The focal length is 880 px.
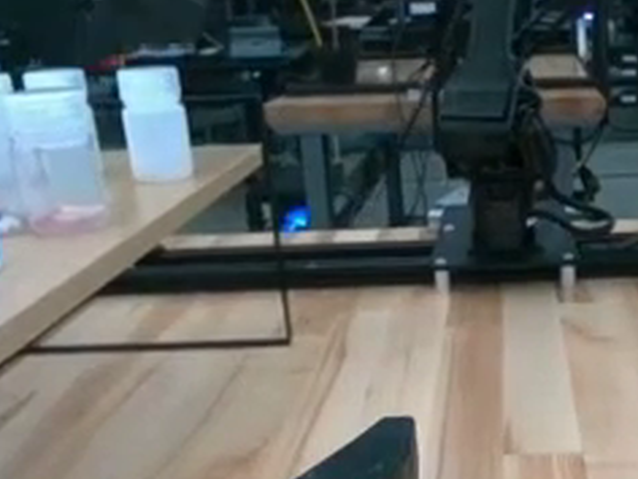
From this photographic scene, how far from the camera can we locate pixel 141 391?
0.611 meters

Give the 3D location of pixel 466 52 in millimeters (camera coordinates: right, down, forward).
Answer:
(121, -151, 712)

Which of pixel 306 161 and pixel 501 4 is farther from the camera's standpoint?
pixel 306 161

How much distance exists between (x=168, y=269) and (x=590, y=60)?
158.8 cm

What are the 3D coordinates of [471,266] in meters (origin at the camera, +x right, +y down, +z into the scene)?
(0.129, 0.022, 0.727)

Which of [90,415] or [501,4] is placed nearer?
[90,415]

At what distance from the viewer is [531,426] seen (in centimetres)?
49.4

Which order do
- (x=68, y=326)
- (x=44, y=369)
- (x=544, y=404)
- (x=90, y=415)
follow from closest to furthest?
1. (x=544, y=404)
2. (x=90, y=415)
3. (x=44, y=369)
4. (x=68, y=326)

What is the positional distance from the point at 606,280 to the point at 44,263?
0.491m

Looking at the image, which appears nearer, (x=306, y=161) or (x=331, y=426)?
(x=331, y=426)

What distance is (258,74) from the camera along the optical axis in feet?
10.234

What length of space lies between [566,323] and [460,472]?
220 millimetres

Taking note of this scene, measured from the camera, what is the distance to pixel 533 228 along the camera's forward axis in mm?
757

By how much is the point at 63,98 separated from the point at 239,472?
21.1 centimetres

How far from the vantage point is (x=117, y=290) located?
32.65 inches

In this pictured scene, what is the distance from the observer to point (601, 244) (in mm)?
749

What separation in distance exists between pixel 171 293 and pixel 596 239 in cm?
37.7

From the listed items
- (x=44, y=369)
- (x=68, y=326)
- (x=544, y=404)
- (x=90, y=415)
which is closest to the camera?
(x=544, y=404)

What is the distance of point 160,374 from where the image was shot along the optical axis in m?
0.633

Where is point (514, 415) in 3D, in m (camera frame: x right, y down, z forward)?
(0.117, 0.105, 0.511)

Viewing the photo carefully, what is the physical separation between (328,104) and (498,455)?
57.81 inches

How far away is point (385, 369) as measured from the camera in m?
0.597

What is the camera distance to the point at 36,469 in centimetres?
52.3
